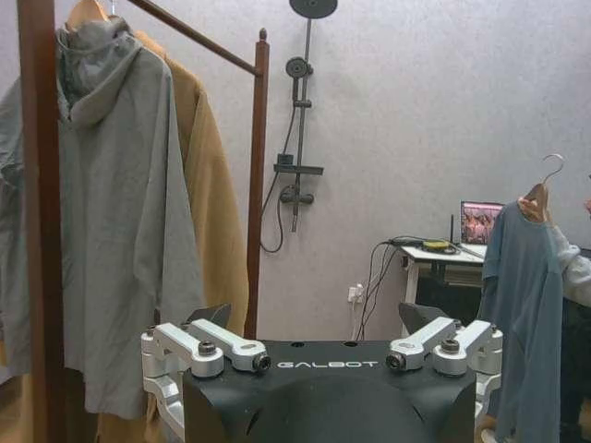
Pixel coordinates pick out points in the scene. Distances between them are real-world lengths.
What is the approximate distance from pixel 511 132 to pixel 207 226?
2007 mm

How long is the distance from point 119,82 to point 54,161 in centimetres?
17.5

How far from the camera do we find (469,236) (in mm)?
1889

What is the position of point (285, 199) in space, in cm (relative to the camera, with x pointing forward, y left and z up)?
(207.8, 6.1, 15.1)

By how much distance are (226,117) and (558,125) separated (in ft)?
6.101

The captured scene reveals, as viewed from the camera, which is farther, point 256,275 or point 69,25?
point 256,275

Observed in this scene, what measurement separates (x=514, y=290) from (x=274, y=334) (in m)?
1.440

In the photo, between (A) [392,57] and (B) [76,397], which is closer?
(B) [76,397]

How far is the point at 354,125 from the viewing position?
2.057m

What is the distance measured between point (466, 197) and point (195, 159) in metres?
1.847

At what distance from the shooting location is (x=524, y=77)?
1.993m

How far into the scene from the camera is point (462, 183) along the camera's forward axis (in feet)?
6.799

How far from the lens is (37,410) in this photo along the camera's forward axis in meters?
0.651

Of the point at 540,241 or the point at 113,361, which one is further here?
the point at 540,241

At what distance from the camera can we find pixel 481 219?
190.1 cm

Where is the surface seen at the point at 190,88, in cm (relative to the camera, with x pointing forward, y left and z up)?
(64.2, 18.7, 24.4)

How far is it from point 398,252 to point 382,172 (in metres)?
0.472

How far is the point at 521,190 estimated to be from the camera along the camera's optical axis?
80.29 inches

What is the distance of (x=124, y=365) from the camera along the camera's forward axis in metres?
0.635

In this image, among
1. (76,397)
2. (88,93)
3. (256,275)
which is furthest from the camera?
(256,275)

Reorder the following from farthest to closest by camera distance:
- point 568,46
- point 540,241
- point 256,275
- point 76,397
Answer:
point 568,46, point 256,275, point 540,241, point 76,397

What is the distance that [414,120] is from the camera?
204.1cm

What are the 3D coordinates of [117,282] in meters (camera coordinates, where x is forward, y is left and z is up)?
(0.624, 0.307, -0.097)
